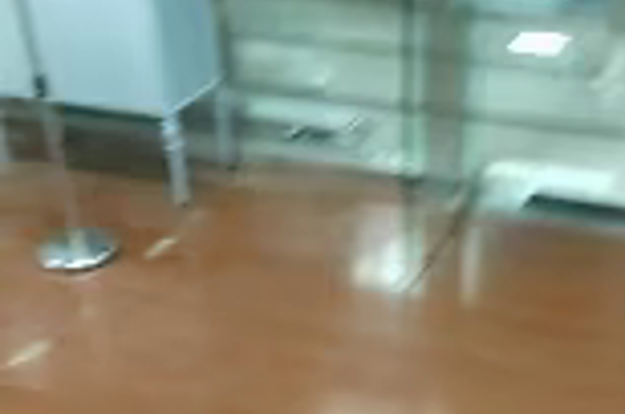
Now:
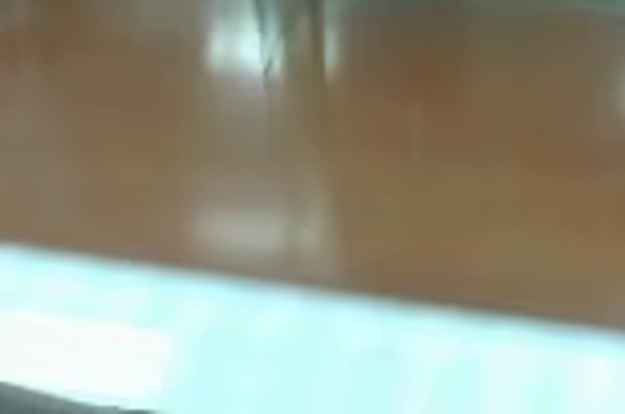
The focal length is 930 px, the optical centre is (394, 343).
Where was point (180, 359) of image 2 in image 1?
out of view
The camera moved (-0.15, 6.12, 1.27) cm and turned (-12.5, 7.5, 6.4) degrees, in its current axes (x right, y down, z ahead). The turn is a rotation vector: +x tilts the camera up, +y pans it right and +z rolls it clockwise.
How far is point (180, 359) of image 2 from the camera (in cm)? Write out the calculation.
Match in image 1: out of view, so can't triangulate
Depth ≈ 90.7 cm
